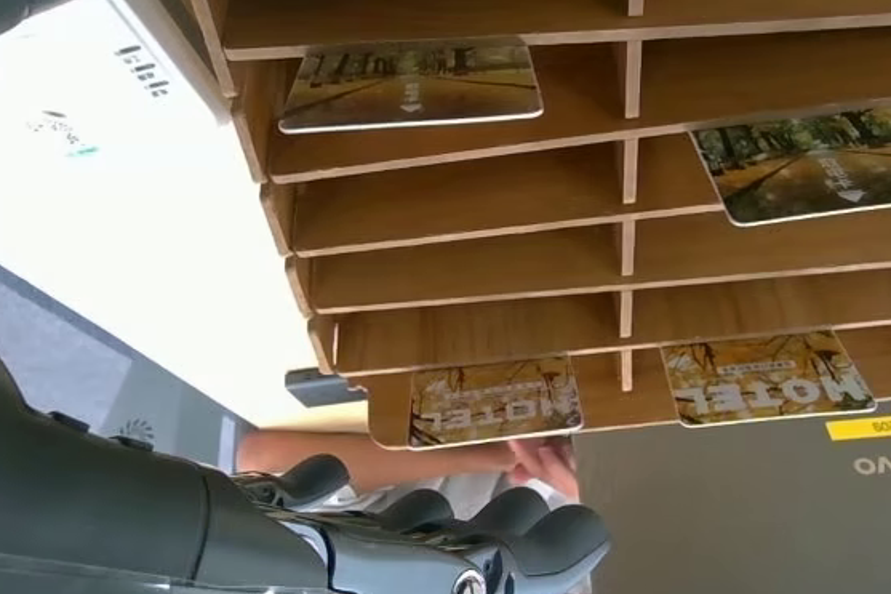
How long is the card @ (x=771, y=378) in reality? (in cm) 5.4
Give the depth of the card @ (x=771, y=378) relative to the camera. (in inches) 8.1
